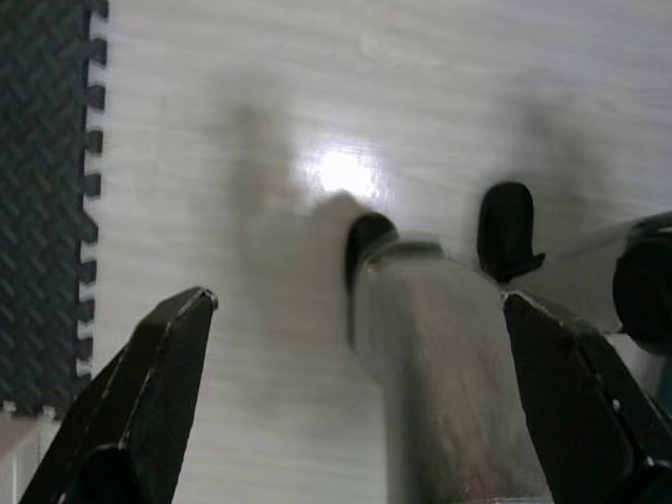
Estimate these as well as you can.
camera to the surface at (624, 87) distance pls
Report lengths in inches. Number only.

23.3

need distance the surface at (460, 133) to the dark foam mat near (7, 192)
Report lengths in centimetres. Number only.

55.1

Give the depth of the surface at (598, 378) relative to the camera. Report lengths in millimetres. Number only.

76

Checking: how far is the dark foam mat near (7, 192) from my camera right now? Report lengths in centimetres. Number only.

57.8

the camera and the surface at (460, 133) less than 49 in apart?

yes

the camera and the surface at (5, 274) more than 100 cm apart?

no

